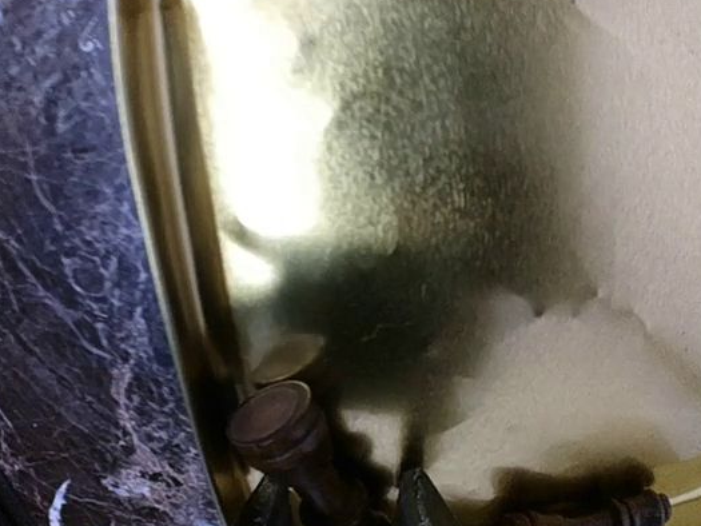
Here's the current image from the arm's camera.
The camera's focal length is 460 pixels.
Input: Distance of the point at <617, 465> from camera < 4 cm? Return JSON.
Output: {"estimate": false}
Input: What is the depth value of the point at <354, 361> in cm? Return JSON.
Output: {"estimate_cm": 8.5}
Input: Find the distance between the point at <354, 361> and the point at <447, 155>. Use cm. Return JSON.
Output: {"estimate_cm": 4.1}
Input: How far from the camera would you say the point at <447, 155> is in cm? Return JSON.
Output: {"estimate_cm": 7.1}
